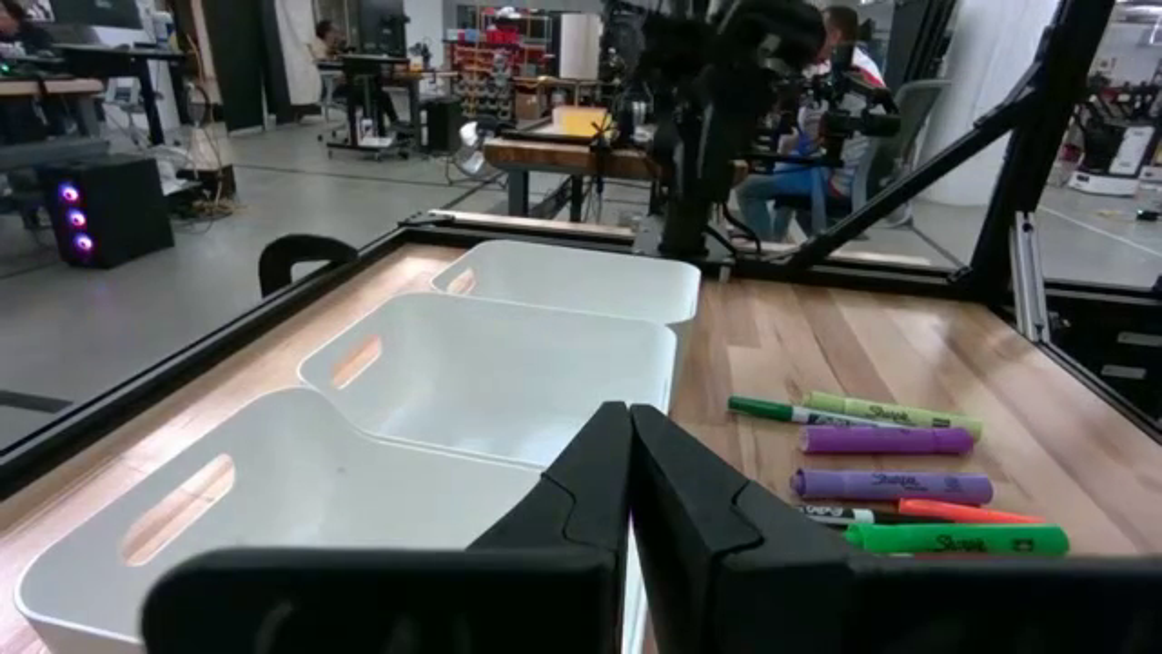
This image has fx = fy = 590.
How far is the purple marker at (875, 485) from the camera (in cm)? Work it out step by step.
Actual span ≈ 12.1 cm
Edge pixels: (790, 483), (992, 489)
Span in pixels = √((992 − 790)² + (489 − 483)²) = 202 px
Depth = focal length × actual span ÷ span in pixels = 590 × 12.1 ÷ 202 = 35.3 cm
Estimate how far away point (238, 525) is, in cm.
26.8
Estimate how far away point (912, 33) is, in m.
3.182
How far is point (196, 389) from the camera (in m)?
0.428
